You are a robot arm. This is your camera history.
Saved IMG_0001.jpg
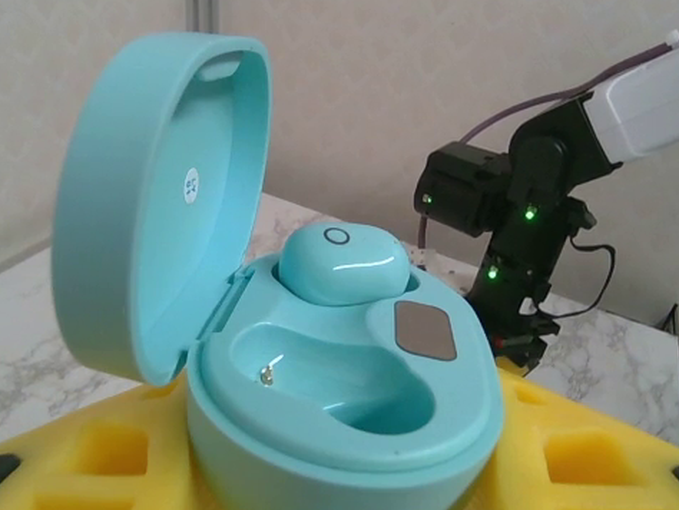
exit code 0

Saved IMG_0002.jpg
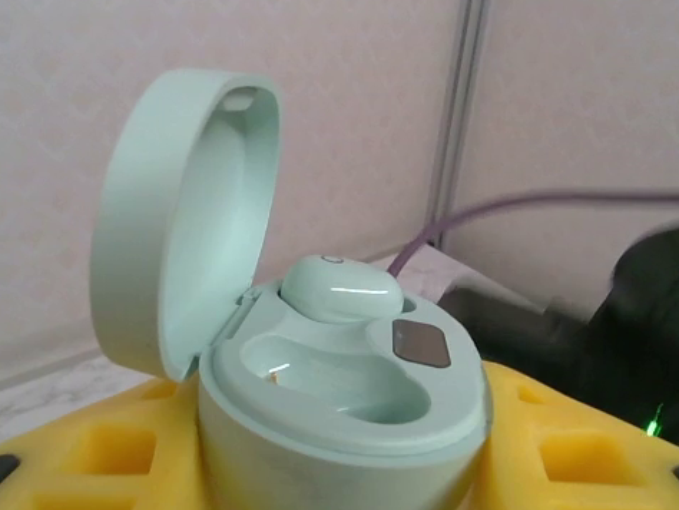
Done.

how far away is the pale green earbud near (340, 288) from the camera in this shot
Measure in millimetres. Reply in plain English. Around 91 mm.
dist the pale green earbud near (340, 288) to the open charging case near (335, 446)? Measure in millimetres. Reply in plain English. 35 mm
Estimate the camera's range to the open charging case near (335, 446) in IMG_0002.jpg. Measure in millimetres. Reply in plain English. Roughly 58 mm.
